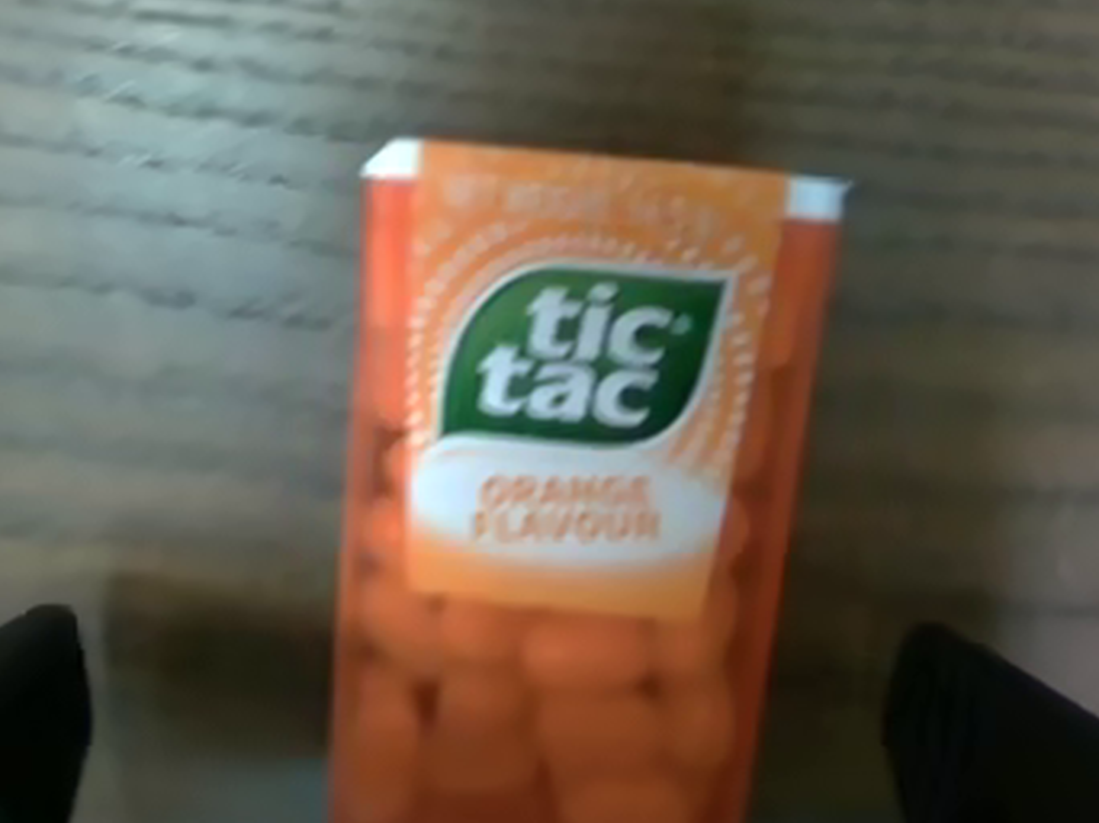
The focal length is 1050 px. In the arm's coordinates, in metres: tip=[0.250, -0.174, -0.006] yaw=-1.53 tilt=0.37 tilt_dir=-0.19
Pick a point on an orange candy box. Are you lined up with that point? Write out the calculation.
Orange candy box: at (583, 490)
Spot straight below the gripper: (468, 684)
Error right in the picture: about 0.008 m
Error up in the picture: about 0.025 m
Picture right, in the arm's axes = (cos(yaw), sin(yaw)) = (cos(-1.53), sin(-1.53)) = (0.041, -0.999)
Picture up, in the arm's axes = (-sin(yaw), cos(yaw)) = (0.999, 0.041)
Move = error right * picture right + error up * picture up = 0.008 * (0.041, -0.999) + 0.025 * (0.999, 0.041) = (0.025, -0.007) m
Goal = tip + move = (0.250, -0.174) + (0.025, -0.007) = (0.275, -0.181) m
Length of the move = sqrt(0.025^2 + (-0.007)^2) = 0.026 m
Lined up (within 0.02 m)? 0.026 >= 0.02, so no
